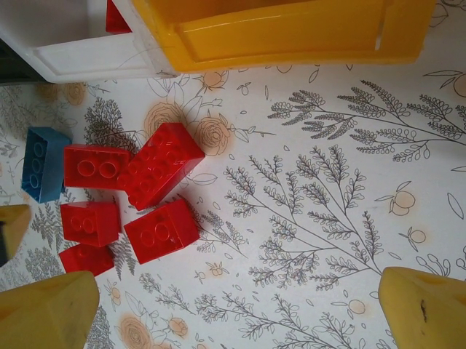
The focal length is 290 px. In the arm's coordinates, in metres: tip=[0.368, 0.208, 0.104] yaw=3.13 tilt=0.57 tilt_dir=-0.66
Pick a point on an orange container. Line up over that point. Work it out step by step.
Orange container: pixel (291, 29)
Where the gripper would land: (304, 217)
Offset right in the image ≈ 0.005 m (as if seen from straight overhead; perspective puts the point's pixel left of the landing spot)
Offset up in the image ≈ 0.094 m
Image right, in the arm's axes = (cos(yaw), sin(yaw)) = (cos(3.13), sin(3.13)) = (-1.000, 0.012)
Image up, in the arm's axes = (-sin(yaw), cos(yaw)) = (-0.012, -1.000)
Move = offset right × image right + offset up × image up = 0.005 × (-1.000, 0.012) + 0.094 × (-0.012, -1.000) = (-0.006, -0.094) m
New position = tip + move = (0.368, 0.208) + (-0.006, -0.094) = (0.362, 0.114) m
Length of the move = √((-0.006)² + (-0.094)²) = 0.094 m
Lined up already (within 0.02 m)? 0.094 ≥ 0.02, so no
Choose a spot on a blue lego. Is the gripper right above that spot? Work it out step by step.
Blue lego: pixel (44, 163)
Where the gripper would land: (304, 217)
Offset right in the image ≈ -0.230 m
Offset up in the image ≈ 0.031 m
Image right, in the arm's axes = (cos(yaw), sin(yaw)) = (cos(3.13), sin(3.13)) = (-1.000, 0.012)
Image up, in the arm's axes = (-sin(yaw), cos(yaw)) = (-0.012, -1.000)
Move = offset right × image right + offset up × image up = -0.230 × (-1.000, 0.012) + 0.031 × (-0.012, -1.000) = (0.230, -0.034) m
New position = tip + move = (0.368, 0.208) + (0.230, -0.034) = (0.598, 0.174) m
Length of the move = √(0.230² + (-0.034)²) = 0.232 m
Lined up (within 0.02 m)? 0.232 ≥ 0.02, so no
